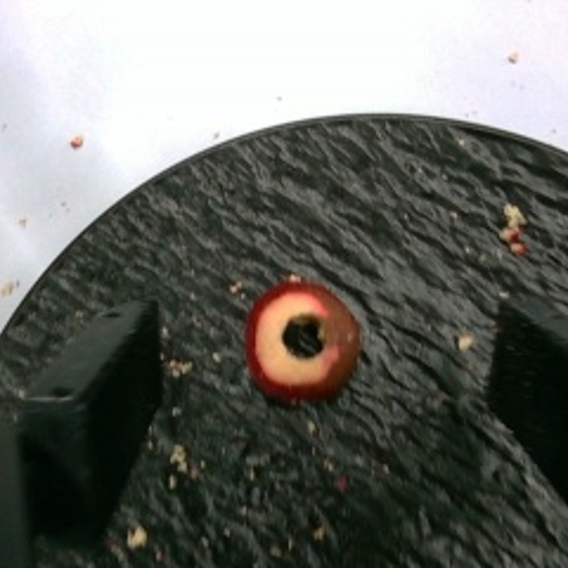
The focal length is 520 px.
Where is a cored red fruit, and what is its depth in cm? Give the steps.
Location: (304, 334)
Endpoints: (302, 282), (302, 398)
Size in pixels = 398 - 282 = 116 px
True size ≈ 2.7 cm
Depth = focal length × true size / size in pixels = 520 × 2.7 / 116 = 12.1 cm
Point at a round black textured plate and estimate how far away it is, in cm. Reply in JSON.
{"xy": [384, 479], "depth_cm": 12.9}
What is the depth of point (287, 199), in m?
0.14
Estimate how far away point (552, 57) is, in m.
0.16
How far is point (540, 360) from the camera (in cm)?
8.2
